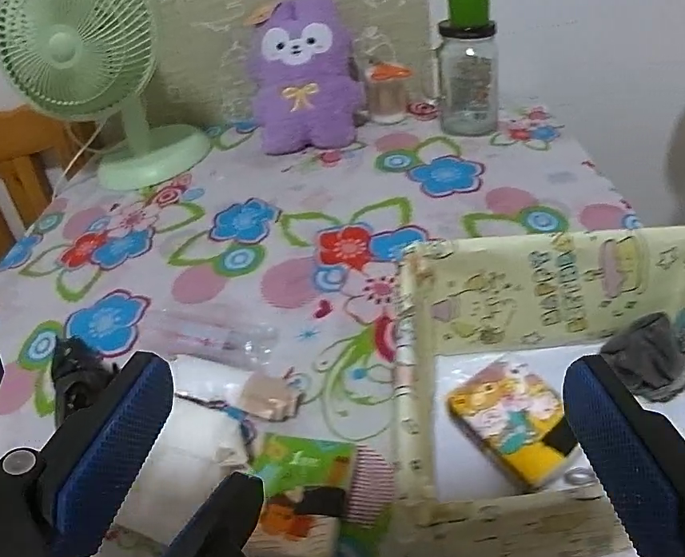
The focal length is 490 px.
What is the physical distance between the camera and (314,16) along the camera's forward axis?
578 millimetres

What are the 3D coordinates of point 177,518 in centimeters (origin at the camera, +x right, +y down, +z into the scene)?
(-9.0, 13.3, 23.7)

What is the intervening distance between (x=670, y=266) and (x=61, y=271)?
21.36 inches

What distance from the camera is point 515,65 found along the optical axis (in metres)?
0.652

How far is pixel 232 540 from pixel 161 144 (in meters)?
0.649

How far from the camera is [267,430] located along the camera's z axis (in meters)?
0.301

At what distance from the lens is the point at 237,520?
0.088 meters

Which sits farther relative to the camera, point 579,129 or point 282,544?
point 579,129

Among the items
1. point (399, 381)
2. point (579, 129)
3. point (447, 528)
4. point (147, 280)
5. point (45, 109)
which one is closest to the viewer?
point (447, 528)

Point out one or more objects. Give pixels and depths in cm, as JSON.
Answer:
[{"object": "white folded cloth", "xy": [188, 461], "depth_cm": 25.6}, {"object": "yellow tissue pack", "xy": [511, 413], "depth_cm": 24.5}, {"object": "pale yellow fabric box", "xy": [563, 265], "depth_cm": 25.8}, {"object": "purple plush", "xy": [304, 77], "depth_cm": 56.3}, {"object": "green tissue pack", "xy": [304, 489], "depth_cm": 24.3}, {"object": "grey sock", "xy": [651, 357], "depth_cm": 23.3}]

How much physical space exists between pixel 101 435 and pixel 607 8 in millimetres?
793

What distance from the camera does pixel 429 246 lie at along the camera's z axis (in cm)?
26.0

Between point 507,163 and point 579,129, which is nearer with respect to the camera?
point 507,163

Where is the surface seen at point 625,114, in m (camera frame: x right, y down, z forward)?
(0.470, -0.262, 0.687)

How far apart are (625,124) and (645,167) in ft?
0.342

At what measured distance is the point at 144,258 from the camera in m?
0.466

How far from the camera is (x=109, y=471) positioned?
0.265 ft

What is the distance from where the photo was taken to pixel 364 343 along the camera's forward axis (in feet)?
1.142
